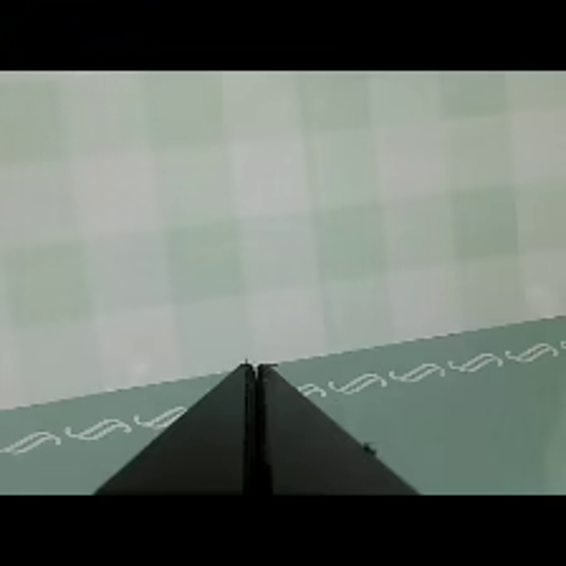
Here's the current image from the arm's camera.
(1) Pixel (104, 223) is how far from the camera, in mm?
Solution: I'd estimate 303 millimetres.
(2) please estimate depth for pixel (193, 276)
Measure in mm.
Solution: Roughly 314 millimetres from the viewpoint.
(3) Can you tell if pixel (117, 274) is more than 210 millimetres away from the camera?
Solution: yes
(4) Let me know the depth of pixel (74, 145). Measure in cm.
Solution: It's roughly 29.8 centimetres from the lens.
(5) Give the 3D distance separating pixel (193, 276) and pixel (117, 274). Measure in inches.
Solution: About 1.5 inches, straight-line.
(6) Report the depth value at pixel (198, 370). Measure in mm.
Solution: I'd estimate 318 millimetres.
